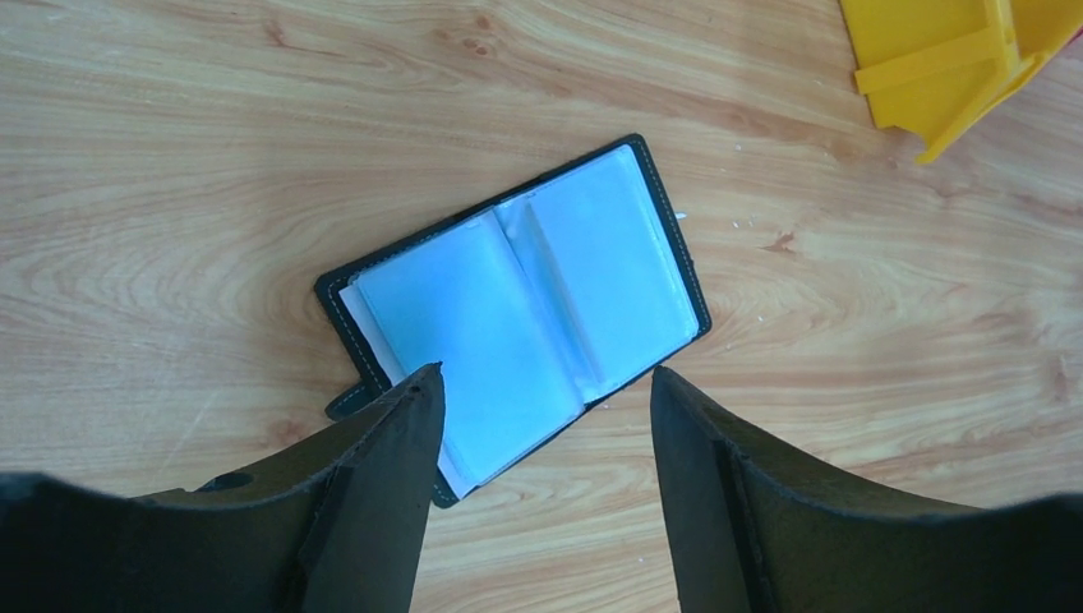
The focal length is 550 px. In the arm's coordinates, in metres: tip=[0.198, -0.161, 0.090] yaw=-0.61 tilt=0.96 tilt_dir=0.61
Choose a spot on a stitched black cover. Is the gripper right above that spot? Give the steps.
Stitched black cover: pixel (336, 280)
Spot straight below the gripper: (461, 352)
Gap right in the image ≈ -0.047 m
Gap up in the image ≈ 0.027 m
Image right, in the arm's axes = (cos(yaw), sin(yaw)) = (cos(-0.61), sin(-0.61)) = (0.820, -0.573)
Image up, in the arm's axes = (-sin(yaw), cos(yaw)) = (0.573, 0.820)
Move = gap right × image right + gap up × image up = -0.047 × (0.820, -0.573) + 0.027 × (0.573, 0.820) = (-0.023, 0.049) m
Target = tip + move = (0.198, -0.161) + (-0.023, 0.049) = (0.175, -0.112) m
Length of the move = √((-0.023)² + 0.049²) = 0.054 m
Lined up (within 0.02 m)? 0.054 ≥ 0.02, so no
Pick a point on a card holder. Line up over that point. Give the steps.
Card holder: pixel (539, 293)
Spot straight below the gripper: (461, 352)
Gap right in the image ≈ 0.033 m
Gap up in the image ≈ 0.024 m
Image right, in the arm's axes = (cos(yaw), sin(yaw)) = (cos(-0.61), sin(-0.61)) = (0.820, -0.573)
Image up, in the arm's axes = (-sin(yaw), cos(yaw)) = (0.573, 0.820)
Move = gap right × image right + gap up × image up = 0.033 × (0.820, -0.573) + 0.024 × (0.573, 0.820) = (0.041, 0.001) m
Target = tip + move = (0.198, -0.161) + (0.041, 0.001) = (0.239, -0.160) m
Length of the move = √(0.041² + 0.001²) = 0.041 m
Lined up already (within 0.02 m)? 0.041 ≥ 0.02, so no
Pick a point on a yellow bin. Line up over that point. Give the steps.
Yellow bin: pixel (949, 54)
Spot straight below the gripper: (461, 352)
Gap right in the image ≈ 0.236 m
Gap up in the image ≈ 0.150 m
Image right, in the arm's axes = (cos(yaw), sin(yaw)) = (cos(-0.61), sin(-0.61)) = (0.820, -0.573)
Image up, in the arm's axes = (-sin(yaw), cos(yaw)) = (0.573, 0.820)
Move = gap right × image right + gap up × image up = 0.236 × (0.820, -0.573) + 0.150 × (0.573, 0.820) = (0.279, -0.012) m
Target = tip + move = (0.198, -0.161) + (0.279, -0.012) = (0.477, -0.173) m
Length of the move = √(0.279² + (-0.012)²) = 0.279 m
Lined up already (within 0.02 m)? 0.279 ≥ 0.02, so no
